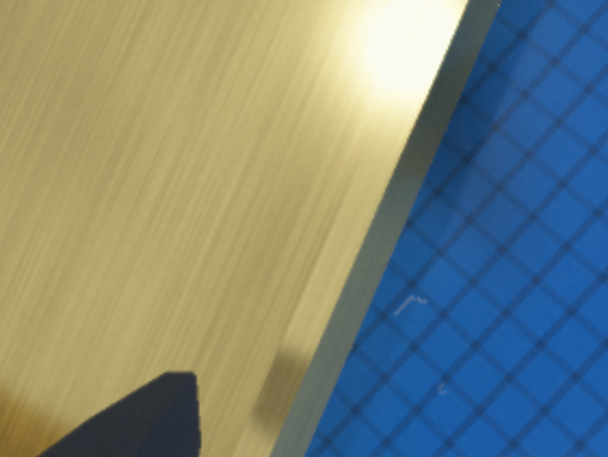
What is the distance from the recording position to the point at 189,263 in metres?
0.182

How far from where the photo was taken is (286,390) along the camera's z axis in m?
0.141

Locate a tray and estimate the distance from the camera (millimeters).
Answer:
(96, 79), 195 millimeters

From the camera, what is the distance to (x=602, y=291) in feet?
0.497

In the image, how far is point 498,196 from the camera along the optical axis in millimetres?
160

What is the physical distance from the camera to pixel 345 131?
0.171m

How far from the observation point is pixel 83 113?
0.195 metres
